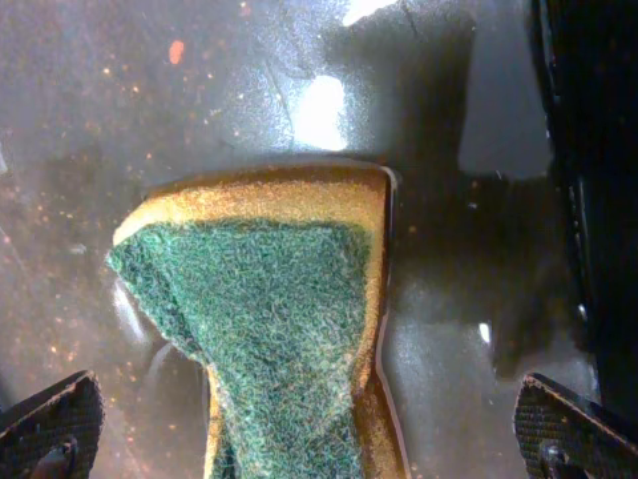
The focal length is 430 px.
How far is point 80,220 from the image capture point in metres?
0.110

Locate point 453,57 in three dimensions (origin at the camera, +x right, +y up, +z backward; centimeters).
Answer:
(2.7, 3.6, -8.5)

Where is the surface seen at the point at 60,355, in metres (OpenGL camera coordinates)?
(-0.079, -0.035, -0.128)

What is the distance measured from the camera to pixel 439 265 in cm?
10.1

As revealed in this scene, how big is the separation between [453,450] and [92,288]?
11.0 cm

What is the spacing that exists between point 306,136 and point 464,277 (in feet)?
0.160

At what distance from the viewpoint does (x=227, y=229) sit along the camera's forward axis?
0.080 metres

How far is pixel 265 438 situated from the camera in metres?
0.094

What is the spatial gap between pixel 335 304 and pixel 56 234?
80 millimetres

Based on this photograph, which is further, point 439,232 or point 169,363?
point 169,363

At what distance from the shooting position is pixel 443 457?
0.121 metres

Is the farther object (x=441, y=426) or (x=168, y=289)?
(x=441, y=426)

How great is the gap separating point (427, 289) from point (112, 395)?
10.1cm

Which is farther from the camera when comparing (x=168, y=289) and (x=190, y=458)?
(x=190, y=458)

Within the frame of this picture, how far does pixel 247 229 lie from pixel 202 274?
0.044ft

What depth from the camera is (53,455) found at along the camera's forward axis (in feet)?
0.259

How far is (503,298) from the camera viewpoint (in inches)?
4.01

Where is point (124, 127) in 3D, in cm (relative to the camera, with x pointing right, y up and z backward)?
(-4.6, 2.6, -9.9)

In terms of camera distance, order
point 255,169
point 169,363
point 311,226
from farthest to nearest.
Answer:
1. point 169,363
2. point 255,169
3. point 311,226

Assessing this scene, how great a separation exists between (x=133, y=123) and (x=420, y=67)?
0.065 meters

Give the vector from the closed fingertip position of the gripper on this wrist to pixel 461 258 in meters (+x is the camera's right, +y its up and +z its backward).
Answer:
(0.036, 0.030, -0.005)

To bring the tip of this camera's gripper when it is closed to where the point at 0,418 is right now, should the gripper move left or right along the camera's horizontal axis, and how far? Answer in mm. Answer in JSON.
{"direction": "left", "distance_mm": 49}

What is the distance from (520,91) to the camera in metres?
0.086

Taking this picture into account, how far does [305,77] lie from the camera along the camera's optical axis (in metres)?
0.090

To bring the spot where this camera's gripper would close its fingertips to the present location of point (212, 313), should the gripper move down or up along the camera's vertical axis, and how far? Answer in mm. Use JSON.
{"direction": "up", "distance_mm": 20}

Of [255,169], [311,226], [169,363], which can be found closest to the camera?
[311,226]

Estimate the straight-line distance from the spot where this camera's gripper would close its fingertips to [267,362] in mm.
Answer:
14
